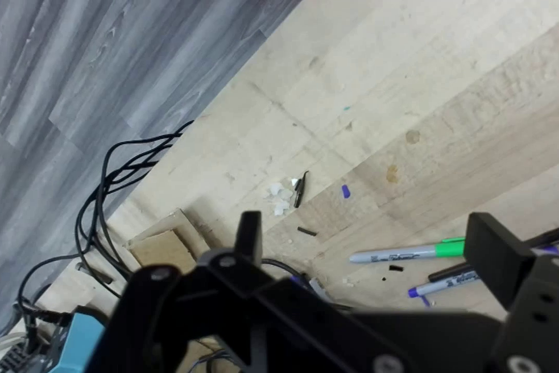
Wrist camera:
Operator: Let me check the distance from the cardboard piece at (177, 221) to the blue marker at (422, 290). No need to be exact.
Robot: 27 cm.
